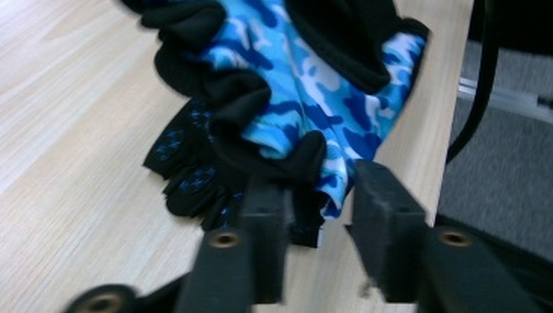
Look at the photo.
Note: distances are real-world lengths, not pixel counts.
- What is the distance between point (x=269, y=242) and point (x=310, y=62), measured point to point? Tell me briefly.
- Estimated: 73 mm.
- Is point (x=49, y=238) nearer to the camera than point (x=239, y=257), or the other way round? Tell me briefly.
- Point (x=239, y=257).
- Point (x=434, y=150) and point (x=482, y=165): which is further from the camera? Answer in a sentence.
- The more distant is point (x=482, y=165).
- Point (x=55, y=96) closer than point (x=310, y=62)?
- nope
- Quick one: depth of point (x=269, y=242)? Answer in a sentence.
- I'd say 74 mm.
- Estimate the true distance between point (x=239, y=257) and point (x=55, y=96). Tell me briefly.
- Best guess: 183 mm.
